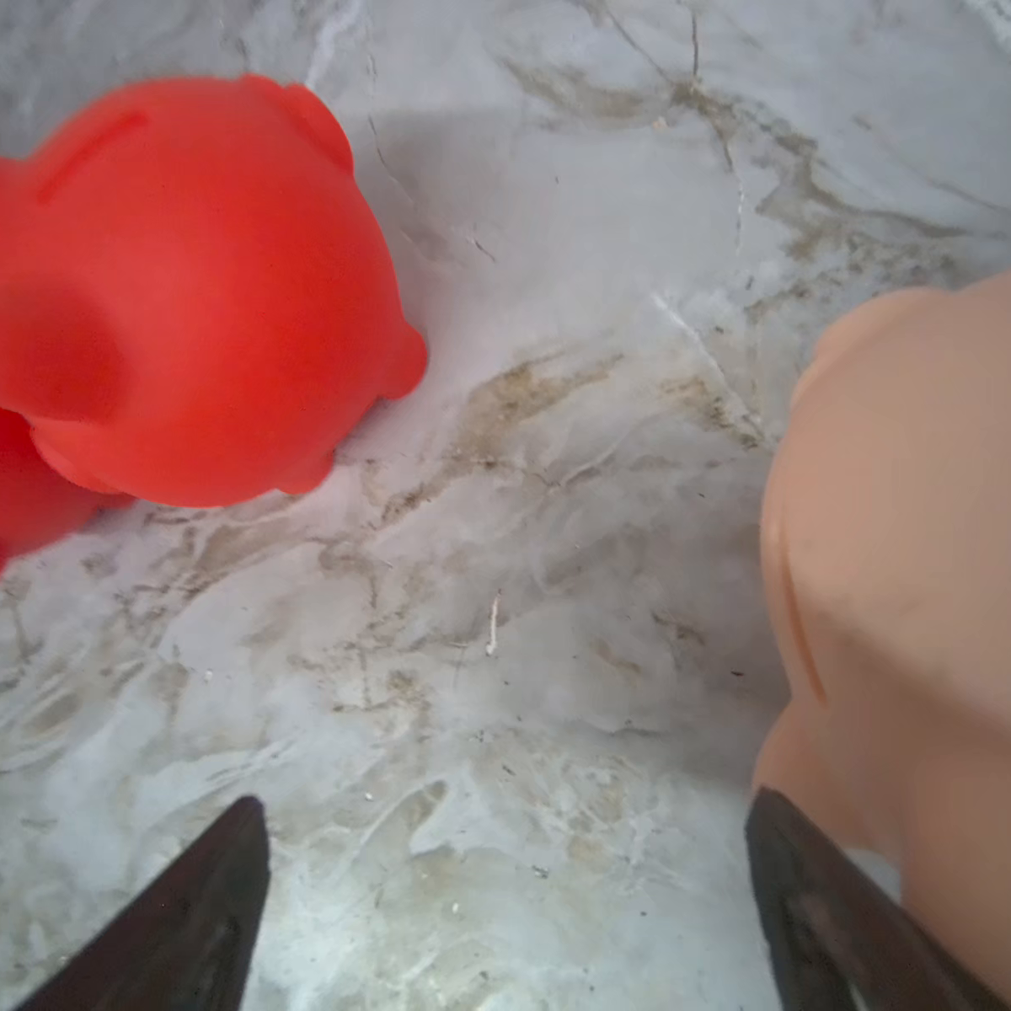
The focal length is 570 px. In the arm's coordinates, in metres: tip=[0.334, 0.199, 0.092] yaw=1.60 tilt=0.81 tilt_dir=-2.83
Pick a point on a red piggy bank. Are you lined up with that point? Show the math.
Red piggy bank: at (181, 313)
Going straight down, the gripper lands at: (588, 771)
Gap right in the image ≈ -0.077 m
Gap up in the image ≈ 0.098 m
Image right, in the arm's axes = (cos(yaw), sin(yaw)) = (cos(1.60), sin(1.60)) = (-0.029, 1.000)
Image up, in the arm's axes = (-sin(yaw), cos(yaw)) = (-1.000, -0.029)
Move = gap right × image right + gap up × image up = -0.077 × (-0.029, 1.000) + 0.098 × (-1.000, -0.029) = (-0.096, -0.080) m
Goal = tip + move = (0.334, 0.199) + (-0.096, -0.080) = (0.238, 0.119) m
Length of the move = √((-0.096)² + (-0.080)²) = 0.125 m
Lined up (within 0.02 m)? 0.125 ≥ 0.02, so no
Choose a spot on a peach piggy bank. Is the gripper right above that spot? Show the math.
Peach piggy bank: at (1007, 412)
Going straight down, the gripper lands at: (588, 771)
Gap right in the image ≈ 0.074 m
Gap up in the image ≈ 0.054 m
Image right, in the arm's axes = (cos(yaw), sin(yaw)) = (cos(1.60), sin(1.60)) = (-0.029, 1.000)
Image up, in the arm's axes = (-sin(yaw), cos(yaw)) = (-1.000, -0.029)
Move = gap right × image right + gap up × image up = 0.074 × (-0.029, 1.000) + 0.054 × (-1.000, -0.029) = (-0.056, 0.072) m
Goal = tip + move = (0.334, 0.199) + (-0.056, 0.072) = (0.278, 0.271) m
Length of the move = √((-0.056)² + 0.072²) = 0.091 m
Lined up (within 0.02 m)? 0.091 ≥ 0.02, so no
